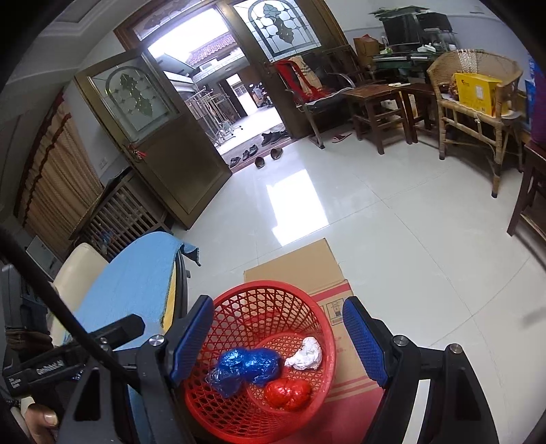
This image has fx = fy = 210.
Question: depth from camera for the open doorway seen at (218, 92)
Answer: 4.411 m

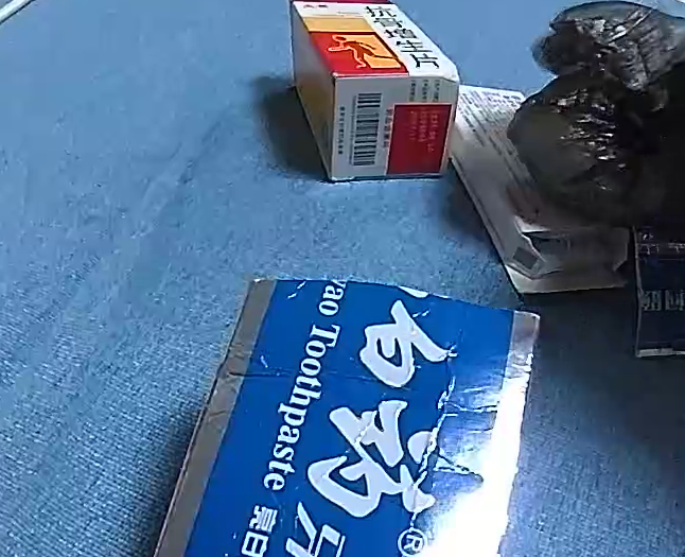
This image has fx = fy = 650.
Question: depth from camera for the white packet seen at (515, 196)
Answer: 0.226 m

